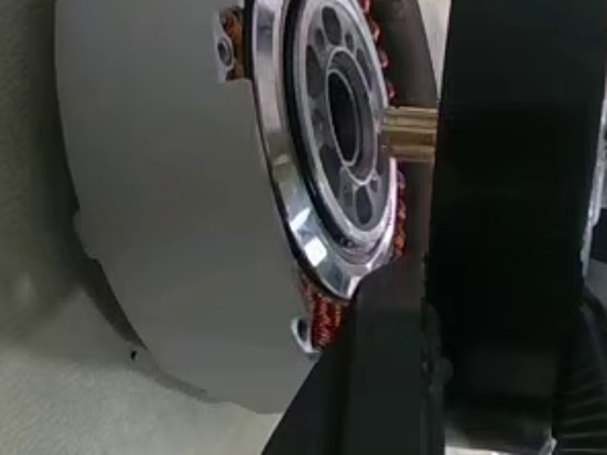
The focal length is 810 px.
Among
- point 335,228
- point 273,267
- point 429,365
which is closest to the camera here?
point 429,365

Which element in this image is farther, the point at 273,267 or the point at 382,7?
the point at 382,7

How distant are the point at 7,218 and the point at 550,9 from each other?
0.075m

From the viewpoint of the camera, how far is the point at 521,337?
0.081 m

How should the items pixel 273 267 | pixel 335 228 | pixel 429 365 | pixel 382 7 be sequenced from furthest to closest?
1. pixel 382 7
2. pixel 335 228
3. pixel 273 267
4. pixel 429 365

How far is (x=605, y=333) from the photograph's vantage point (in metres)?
0.073

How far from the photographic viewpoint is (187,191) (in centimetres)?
10.5

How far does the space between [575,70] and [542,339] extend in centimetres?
2.7

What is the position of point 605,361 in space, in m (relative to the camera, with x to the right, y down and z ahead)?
(0.027, 0.012, 0.069)

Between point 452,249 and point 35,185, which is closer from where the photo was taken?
point 452,249

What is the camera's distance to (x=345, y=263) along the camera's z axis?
13.0 centimetres

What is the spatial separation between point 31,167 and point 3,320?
0.021m

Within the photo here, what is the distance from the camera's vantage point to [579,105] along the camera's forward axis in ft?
0.246

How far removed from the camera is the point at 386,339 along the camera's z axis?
0.074m

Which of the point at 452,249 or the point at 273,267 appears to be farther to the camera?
the point at 273,267

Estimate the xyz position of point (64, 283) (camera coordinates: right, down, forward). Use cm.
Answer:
(-3.3, 0.8, 12.2)

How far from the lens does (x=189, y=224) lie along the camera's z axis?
0.107 m

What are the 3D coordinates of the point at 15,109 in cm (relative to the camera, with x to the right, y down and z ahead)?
(-3.8, -1.6, 11.5)

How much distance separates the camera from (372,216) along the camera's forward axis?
14.7cm

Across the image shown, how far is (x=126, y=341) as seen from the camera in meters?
0.133

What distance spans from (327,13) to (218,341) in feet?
0.199

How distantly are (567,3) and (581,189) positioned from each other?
0.019 meters

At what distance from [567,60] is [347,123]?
7.8 cm
